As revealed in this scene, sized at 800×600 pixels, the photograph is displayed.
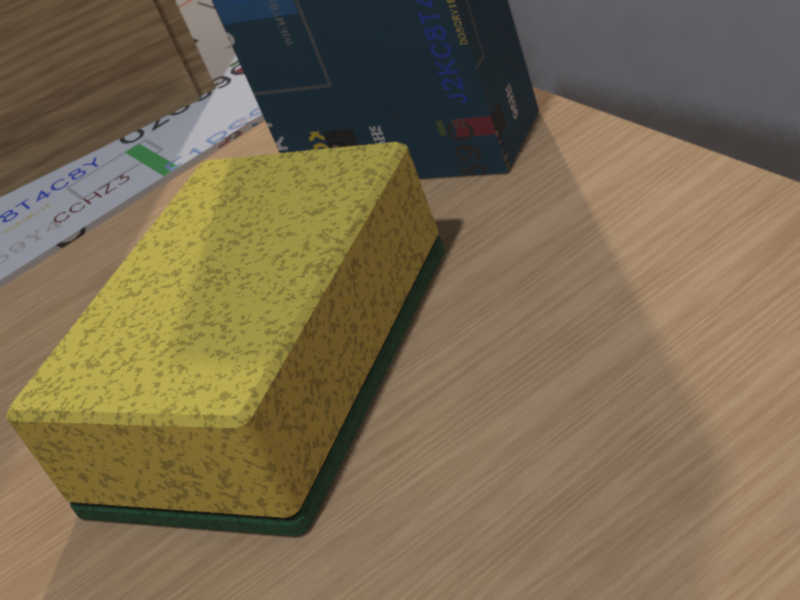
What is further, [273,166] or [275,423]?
[273,166]

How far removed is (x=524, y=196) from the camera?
366 millimetres

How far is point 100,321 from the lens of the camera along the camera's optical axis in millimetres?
309

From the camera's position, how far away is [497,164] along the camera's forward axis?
37.8cm

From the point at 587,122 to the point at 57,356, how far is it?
0.192 meters

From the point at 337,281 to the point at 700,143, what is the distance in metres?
0.735

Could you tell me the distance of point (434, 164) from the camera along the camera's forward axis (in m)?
0.388

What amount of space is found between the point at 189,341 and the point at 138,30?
9.25 inches

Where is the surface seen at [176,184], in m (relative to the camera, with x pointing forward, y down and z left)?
(0.452, -0.046, 0.088)

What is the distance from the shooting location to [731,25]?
0.851m

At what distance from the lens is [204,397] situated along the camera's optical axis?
10.52 inches

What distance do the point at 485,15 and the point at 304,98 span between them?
68 mm

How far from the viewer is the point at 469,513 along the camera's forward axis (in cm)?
26.9

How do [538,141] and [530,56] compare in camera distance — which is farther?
[530,56]

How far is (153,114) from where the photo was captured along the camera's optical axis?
0.499 metres

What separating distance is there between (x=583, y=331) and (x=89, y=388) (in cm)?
12.9

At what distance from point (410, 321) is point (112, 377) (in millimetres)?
89

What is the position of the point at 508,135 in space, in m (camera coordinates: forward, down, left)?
(0.379, -0.054, -0.036)

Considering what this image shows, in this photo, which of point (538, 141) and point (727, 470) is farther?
point (538, 141)

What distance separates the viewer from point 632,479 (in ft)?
0.857

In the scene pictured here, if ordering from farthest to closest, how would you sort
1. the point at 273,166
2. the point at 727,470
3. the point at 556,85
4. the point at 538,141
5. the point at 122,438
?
1. the point at 556,85
2. the point at 538,141
3. the point at 273,166
4. the point at 122,438
5. the point at 727,470

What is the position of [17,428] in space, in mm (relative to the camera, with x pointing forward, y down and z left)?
(290, 32, 97)

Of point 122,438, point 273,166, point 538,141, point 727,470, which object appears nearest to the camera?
point 727,470
